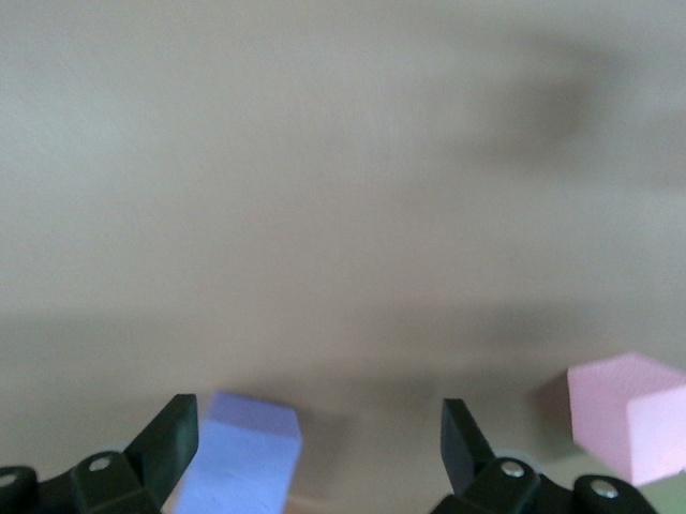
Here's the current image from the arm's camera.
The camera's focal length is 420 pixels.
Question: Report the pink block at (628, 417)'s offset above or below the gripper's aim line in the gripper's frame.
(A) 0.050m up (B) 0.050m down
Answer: (B)

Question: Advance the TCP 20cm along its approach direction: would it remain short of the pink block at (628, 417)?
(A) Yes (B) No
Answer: (B)

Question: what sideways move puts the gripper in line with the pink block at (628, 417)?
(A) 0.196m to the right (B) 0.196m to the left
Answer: (A)

